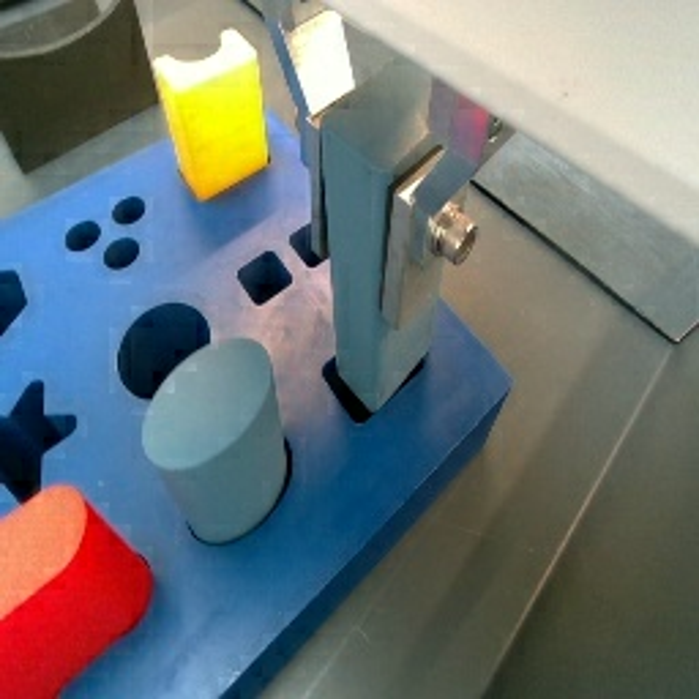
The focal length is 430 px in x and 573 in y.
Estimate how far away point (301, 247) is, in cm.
25.0
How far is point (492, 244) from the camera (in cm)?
30.9
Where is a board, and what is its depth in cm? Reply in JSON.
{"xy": [410, 440], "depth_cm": 18.3}
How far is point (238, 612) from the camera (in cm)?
15.2
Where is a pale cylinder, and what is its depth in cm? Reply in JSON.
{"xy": [214, 440], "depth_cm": 12.7}
